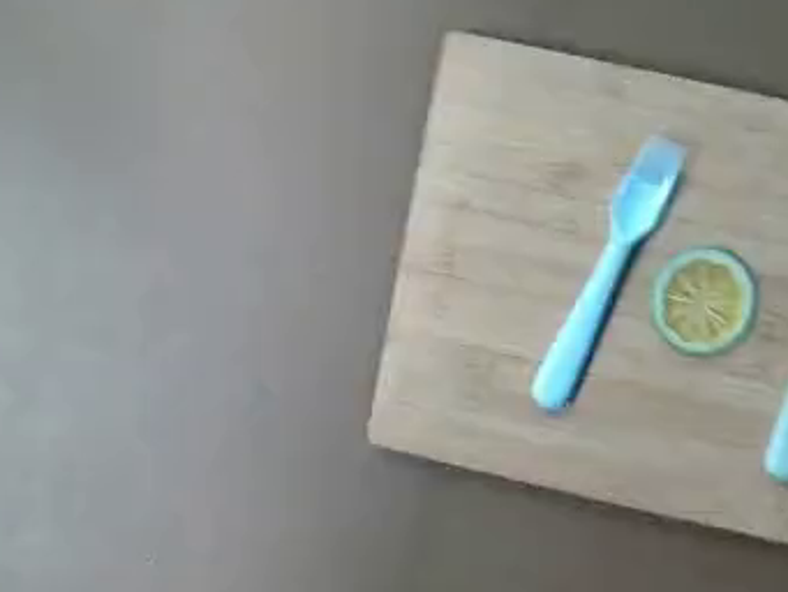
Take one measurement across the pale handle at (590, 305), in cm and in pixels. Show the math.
Actual size ≈ 10.3 cm
Opposite edges: (544, 408), (618, 244)
Size in the image = √((618 − 544)² + (408 − 244)²) = 180 px
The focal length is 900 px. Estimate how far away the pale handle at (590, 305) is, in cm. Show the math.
Depth = focal length × actual size / size in the image = 900 × 10.3 / 180 = 51.5 cm
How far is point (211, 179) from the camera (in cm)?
53.5
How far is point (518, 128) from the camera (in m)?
0.503
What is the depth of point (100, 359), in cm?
56.7
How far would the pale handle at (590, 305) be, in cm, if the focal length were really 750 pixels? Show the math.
Depth = focal length × actual size / size in the image = 750 × 10.3 / 180 = 42.9 cm
